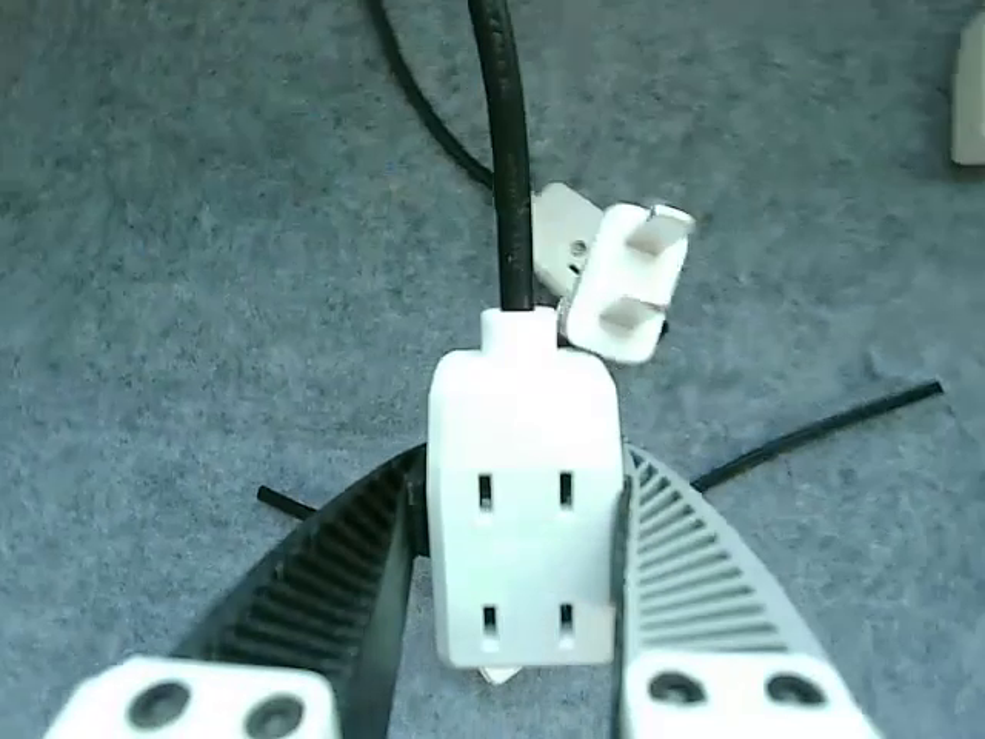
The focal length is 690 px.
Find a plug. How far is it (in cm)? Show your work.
Position in the image: (613, 314)
Edges: (584, 264), (672, 294)
Apparent span = √((672 − 584)² + (294 − 264)²) = 93 px
True span ≈ 2.7 cm
Depth = focal length × true span / apparent span = 690 × 2.7 / 93 = 20.0 cm
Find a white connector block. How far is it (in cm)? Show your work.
Position in the image: (525, 447)
Edges: (427, 493), (619, 493)
Apparent span = 619 − 427 = 192 px
True span ≈ 3.2 cm
Depth = focal length × true span / apparent span = 690 × 3.2 / 192 = 11.5 cm
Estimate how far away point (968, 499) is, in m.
0.246
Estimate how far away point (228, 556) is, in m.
0.270
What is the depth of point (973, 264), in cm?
24.5
